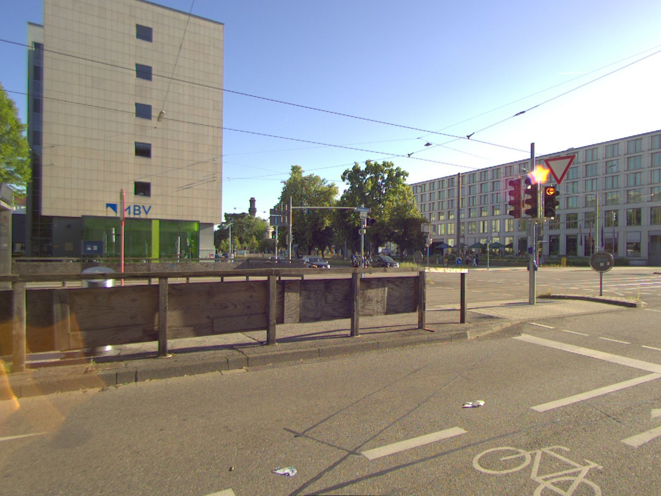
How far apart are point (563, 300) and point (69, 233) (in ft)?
119

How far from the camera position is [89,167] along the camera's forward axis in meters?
34.6

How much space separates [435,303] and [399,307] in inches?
174

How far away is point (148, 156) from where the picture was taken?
120ft

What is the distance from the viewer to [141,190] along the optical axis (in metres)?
36.6

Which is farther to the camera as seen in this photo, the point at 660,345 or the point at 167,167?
the point at 167,167

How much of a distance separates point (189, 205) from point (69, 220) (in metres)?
9.41

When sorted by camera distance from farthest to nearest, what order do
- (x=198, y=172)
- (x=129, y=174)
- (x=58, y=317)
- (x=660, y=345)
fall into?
(x=198, y=172) → (x=129, y=174) → (x=660, y=345) → (x=58, y=317)

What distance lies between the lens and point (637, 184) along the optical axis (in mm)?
72068

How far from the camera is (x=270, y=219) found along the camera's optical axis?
3490cm

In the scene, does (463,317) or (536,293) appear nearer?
(463,317)

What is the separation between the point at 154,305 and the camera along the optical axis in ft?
16.8

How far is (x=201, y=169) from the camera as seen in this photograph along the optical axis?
38827mm

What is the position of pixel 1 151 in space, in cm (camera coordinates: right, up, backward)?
(-2119, 594, -2700)

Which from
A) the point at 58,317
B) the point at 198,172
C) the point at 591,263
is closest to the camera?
the point at 58,317

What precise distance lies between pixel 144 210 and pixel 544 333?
31795 millimetres

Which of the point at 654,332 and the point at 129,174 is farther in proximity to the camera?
the point at 129,174

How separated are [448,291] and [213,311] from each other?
10.9m

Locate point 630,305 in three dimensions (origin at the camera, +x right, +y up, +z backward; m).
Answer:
(8.30, -1.52, -10.95)

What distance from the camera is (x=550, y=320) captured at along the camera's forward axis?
28.1ft

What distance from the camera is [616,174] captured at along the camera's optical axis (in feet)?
247

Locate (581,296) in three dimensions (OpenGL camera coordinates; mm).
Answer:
(7858, -1445, -12472)

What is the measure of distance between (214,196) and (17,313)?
3621 centimetres
